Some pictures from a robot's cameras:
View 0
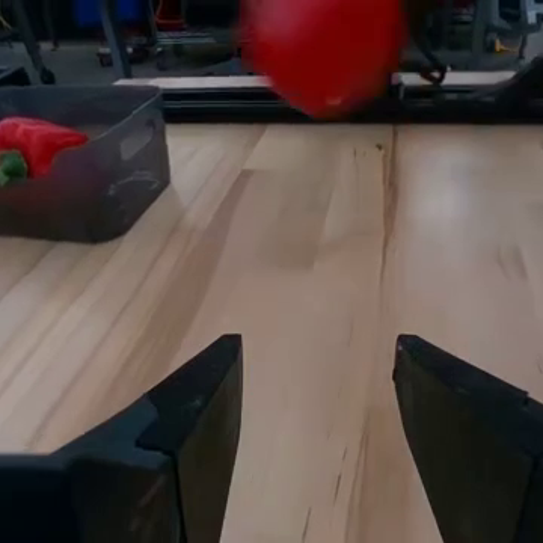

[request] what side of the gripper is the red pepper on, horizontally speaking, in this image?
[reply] left
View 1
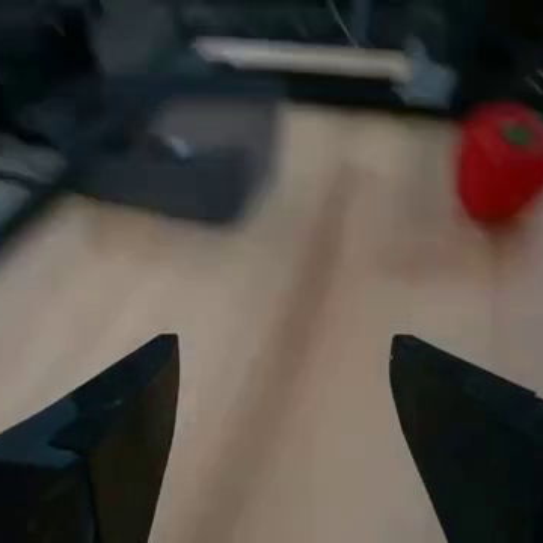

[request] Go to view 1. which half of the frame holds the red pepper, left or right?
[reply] right
